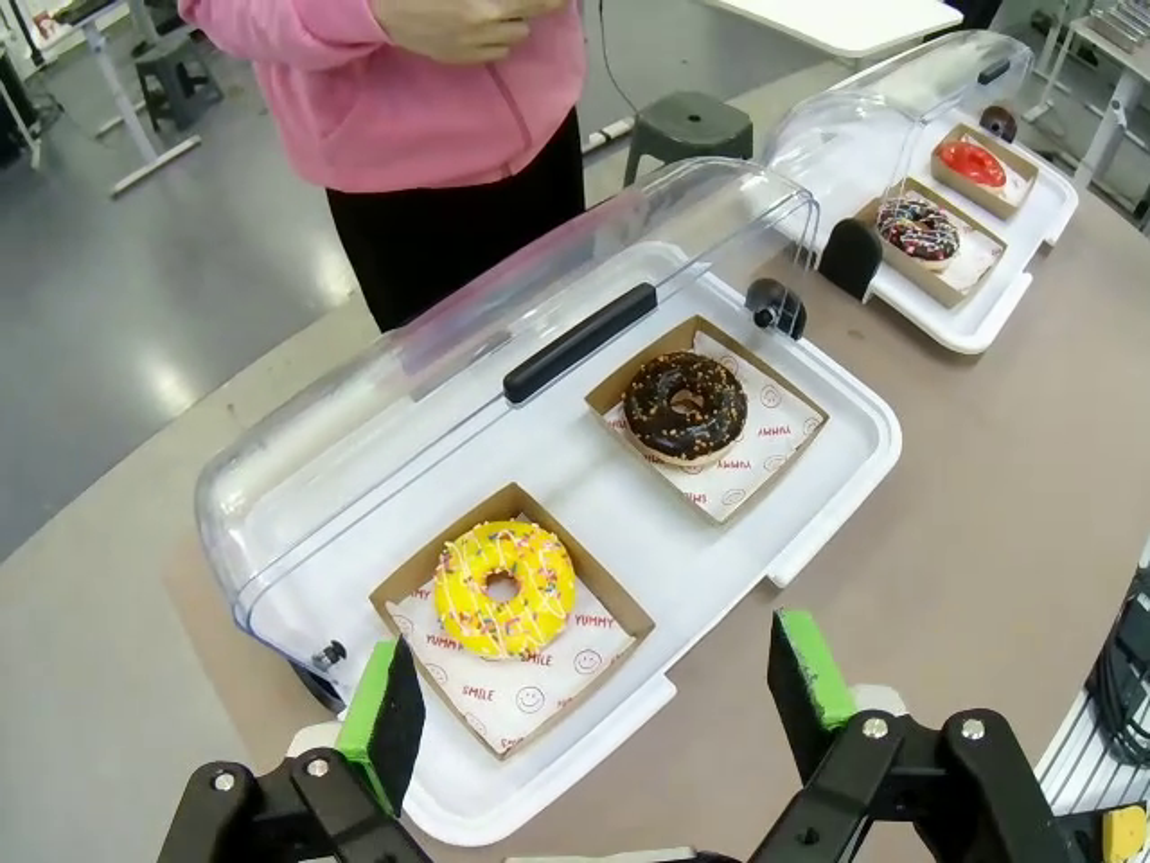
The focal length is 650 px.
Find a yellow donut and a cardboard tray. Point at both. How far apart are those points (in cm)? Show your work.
Yellow donut: pixel (516, 628), depth ≈ 39.7 cm
Cardboard tray: pixel (509, 502), depth ≈ 45.5 cm
Difference in the image plane ≈ 7.5 cm
Depth difference = 45.5 − 39.7 = 5.8 cm
Distance = √(difference in the image plane² + depth difference²) = √(7.5² + 5.8²) = 9.5 cm
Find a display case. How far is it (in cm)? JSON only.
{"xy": [865, 142], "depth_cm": 48.4}
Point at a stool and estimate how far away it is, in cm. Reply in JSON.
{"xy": [685, 124], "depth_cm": 158.8}
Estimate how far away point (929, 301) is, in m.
0.558
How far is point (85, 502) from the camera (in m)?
1.488
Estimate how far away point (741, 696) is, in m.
0.403
